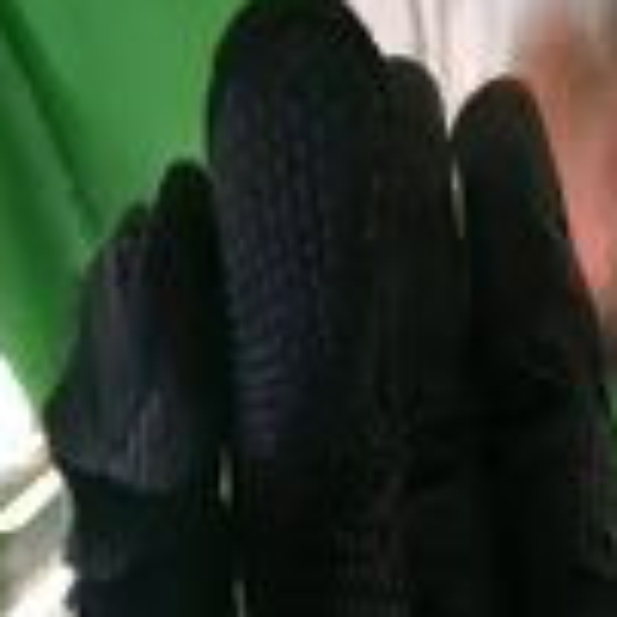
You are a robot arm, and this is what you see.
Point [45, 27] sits 1.40 m from the camera.
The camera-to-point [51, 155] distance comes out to 1.46 m.
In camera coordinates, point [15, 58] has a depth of 1.44 m.
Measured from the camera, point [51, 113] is 1.45 m away.
